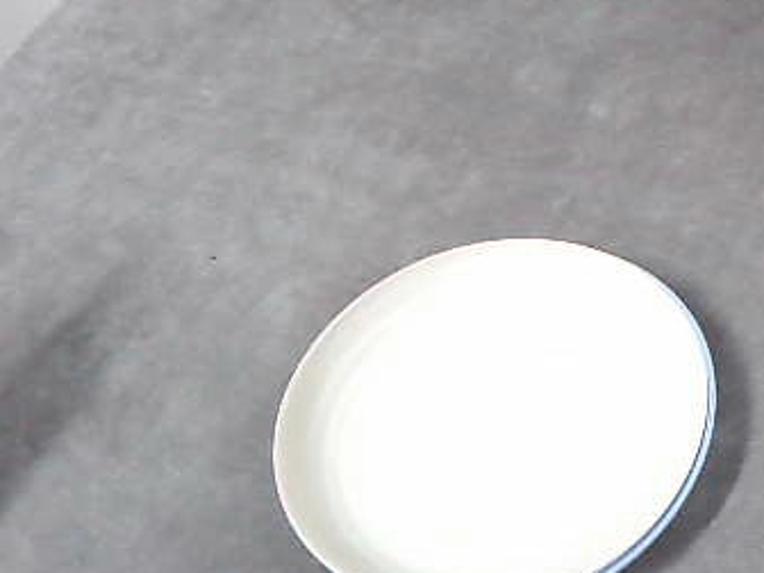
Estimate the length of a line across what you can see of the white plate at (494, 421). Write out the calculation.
Real size: about 21.1 cm
Opposite edges: (276, 429), (712, 429)
Size in pixels = 712 - 276 = 436 px
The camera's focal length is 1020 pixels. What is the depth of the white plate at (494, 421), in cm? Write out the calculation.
Depth = focal length * real size / size in pixels = 1020 * 21.1 / 436 = 49.4 cm
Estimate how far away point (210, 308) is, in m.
0.597
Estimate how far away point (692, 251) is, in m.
0.520
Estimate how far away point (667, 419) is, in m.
0.453
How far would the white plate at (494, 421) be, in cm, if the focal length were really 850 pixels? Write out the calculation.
Depth = focal length * real size / size in pixels = 850 * 21.1 / 436 = 41.1 cm
